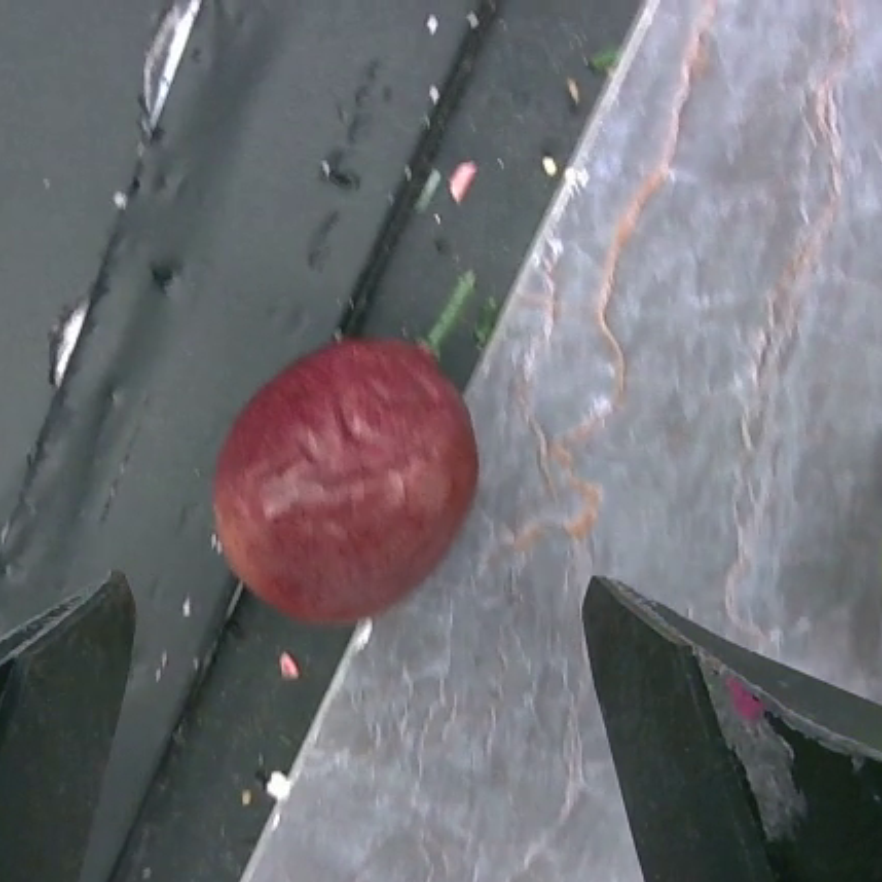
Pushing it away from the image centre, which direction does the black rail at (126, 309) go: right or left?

left

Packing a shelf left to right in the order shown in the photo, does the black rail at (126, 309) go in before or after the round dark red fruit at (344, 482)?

before

